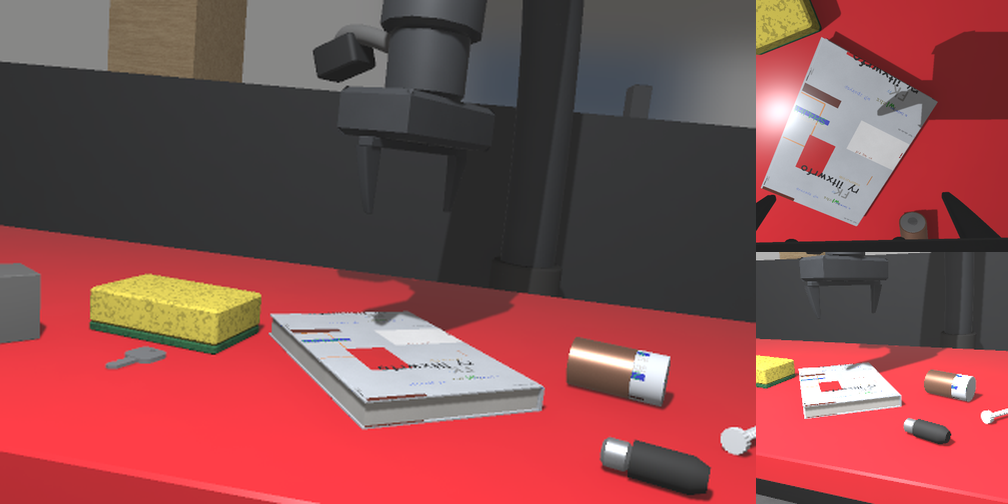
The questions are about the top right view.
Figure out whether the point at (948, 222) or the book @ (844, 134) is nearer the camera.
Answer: the book @ (844, 134)
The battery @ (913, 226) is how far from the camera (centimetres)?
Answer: 22.8 centimetres
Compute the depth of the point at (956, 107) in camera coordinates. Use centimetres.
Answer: 20.5 centimetres
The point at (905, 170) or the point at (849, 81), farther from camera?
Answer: the point at (905, 170)
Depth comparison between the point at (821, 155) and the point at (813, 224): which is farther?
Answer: the point at (813, 224)
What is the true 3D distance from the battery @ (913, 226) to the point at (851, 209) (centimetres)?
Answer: 7.5 centimetres
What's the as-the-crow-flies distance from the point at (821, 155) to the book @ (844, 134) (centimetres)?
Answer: 3.5 centimetres
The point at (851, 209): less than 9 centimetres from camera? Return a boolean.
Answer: false
